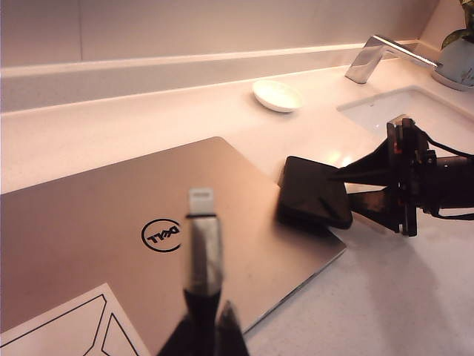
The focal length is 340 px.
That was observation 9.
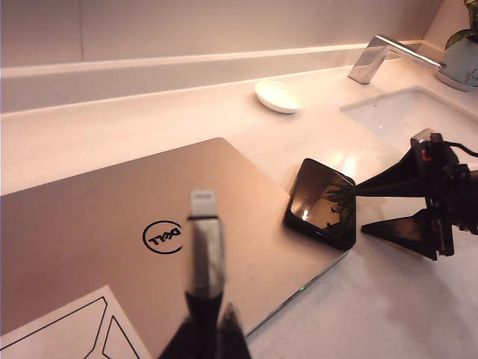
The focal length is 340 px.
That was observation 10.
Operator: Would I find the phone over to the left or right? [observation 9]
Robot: Right.
